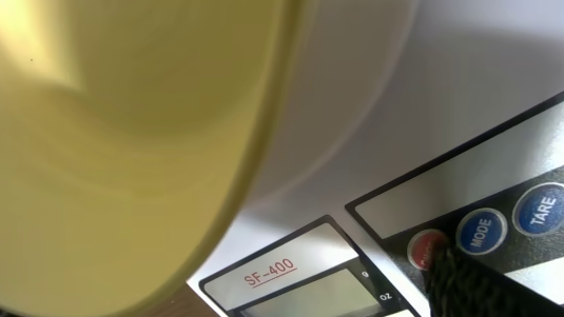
Distance the end effector must still advance to draw level with the pale-yellow bowl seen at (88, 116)?
A) 2 centimetres
B) 4 centimetres
A
By how much, and which way, is the pale-yellow bowl off to the side of the gripper?
A) 5 centimetres left
B) 5 centimetres right
A
If you want to line up with the white scale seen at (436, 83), is it a left or a right move?
A) right
B) left
A
What's the left-right and up-down distance between where the gripper is pointing and the red button?
A) 4 centimetres right and 1 centimetre up
B) 4 centimetres left and 1 centimetre up
A
